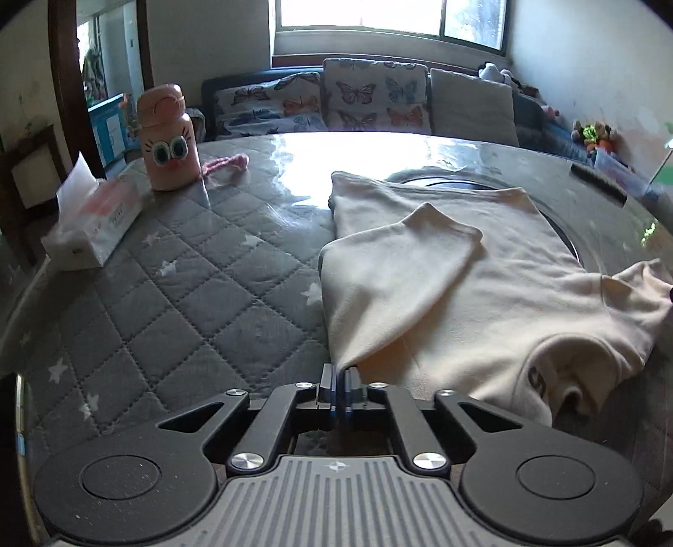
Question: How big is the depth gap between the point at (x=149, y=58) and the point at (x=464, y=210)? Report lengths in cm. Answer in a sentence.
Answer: Along the optical axis, the point at (x=149, y=58) is offset behind the point at (x=464, y=210) by 92.4cm.

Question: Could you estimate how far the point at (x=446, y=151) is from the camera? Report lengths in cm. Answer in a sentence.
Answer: The distance from the camera to the point at (x=446, y=151) comes out to 52.1cm.

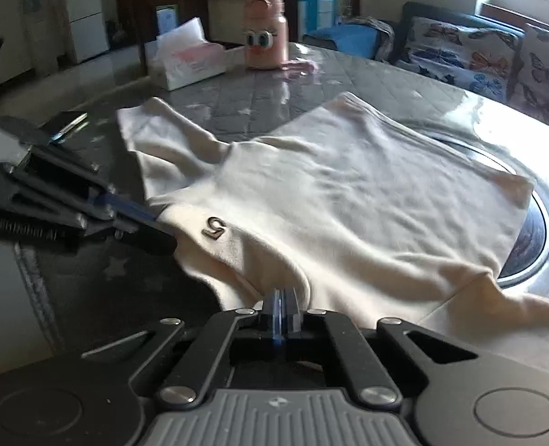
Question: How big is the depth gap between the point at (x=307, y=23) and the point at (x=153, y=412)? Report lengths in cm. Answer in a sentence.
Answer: Along the optical axis, the point at (x=307, y=23) is offset behind the point at (x=153, y=412) by 302.2cm.

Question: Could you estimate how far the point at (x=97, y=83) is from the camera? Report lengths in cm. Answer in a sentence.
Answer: The distance from the camera to the point at (x=97, y=83) comes out to 296.1cm.

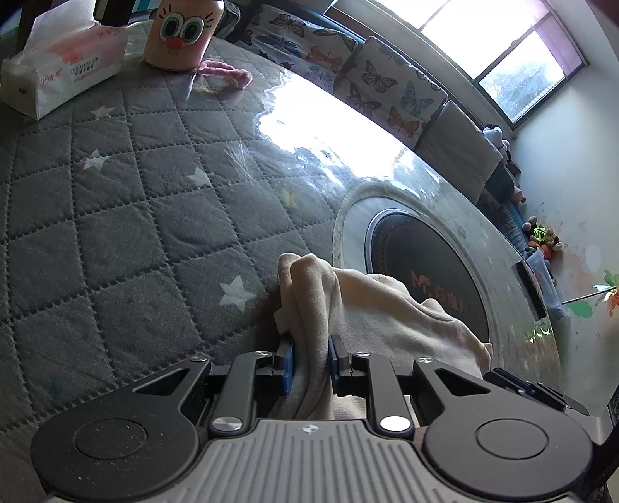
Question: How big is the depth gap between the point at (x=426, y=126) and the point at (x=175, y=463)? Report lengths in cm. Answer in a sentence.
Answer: Along the optical axis, the point at (x=426, y=126) is offset behind the point at (x=175, y=463) by 153.7cm.

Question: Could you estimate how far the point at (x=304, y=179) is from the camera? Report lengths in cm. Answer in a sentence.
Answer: The distance from the camera to the point at (x=304, y=179) comes out to 27.8cm.

